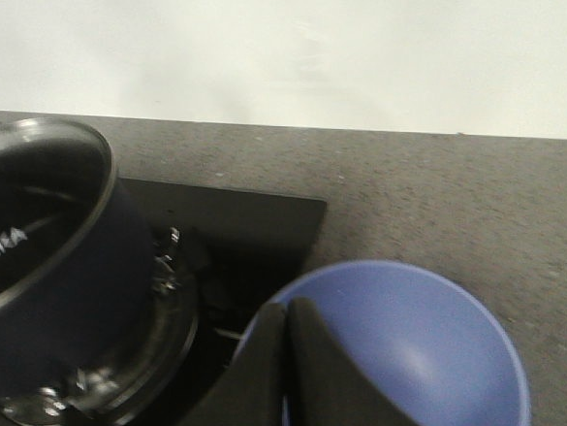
nearer the camera, the surface at (347, 349) or the surface at (345, 55): the surface at (347, 349)
true distance the surface at (313, 372) to the pot at (82, 295): 21.1 cm
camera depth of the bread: no bread in view
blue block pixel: not in frame
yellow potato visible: no
